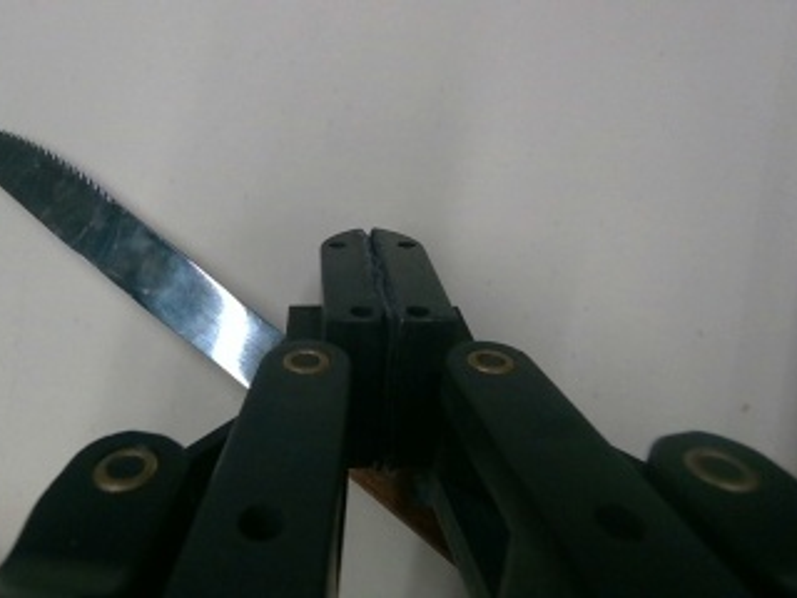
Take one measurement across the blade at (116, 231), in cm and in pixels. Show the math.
True size: about 1.4 cm
Opposite edges: (92, 263), (131, 214)
Apparent size = sqrt((131 - 92)^2 + (263 - 214)^2) = 63 px
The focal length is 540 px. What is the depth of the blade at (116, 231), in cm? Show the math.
Depth = focal length * true size / apparent size = 540 * 1.4 / 63 = 12.0 cm
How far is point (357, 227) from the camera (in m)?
0.12
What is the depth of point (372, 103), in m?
0.12
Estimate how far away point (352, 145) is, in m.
0.12
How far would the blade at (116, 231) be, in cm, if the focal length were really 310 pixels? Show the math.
Depth = focal length * true size / apparent size = 310 * 1.4 / 63 = 6.9 cm
